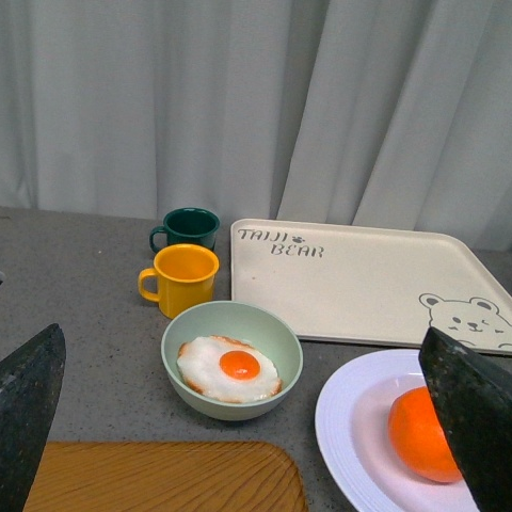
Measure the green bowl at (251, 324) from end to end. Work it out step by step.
True size: about 13.3 cm
Opposite edges: (163, 360), (302, 360)
Apparent size = 302 - 163 = 139 px
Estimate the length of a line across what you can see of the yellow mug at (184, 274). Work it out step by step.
True size: about 9.0 cm
Opposite edges: (159, 304), (208, 249)
Apparent size = sqrt((208 - 159)^2 + (304 - 249)^2) = 74 px
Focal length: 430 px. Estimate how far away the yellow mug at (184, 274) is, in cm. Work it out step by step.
Depth = focal length * true size / apparent size = 430 * 9.0 / 74 = 52.3 cm
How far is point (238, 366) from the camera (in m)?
0.431
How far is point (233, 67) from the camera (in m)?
0.586
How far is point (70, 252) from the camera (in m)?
0.648
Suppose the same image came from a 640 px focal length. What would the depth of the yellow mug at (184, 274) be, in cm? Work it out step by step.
Depth = focal length * true size / apparent size = 640 * 9.0 / 74 = 77.8 cm
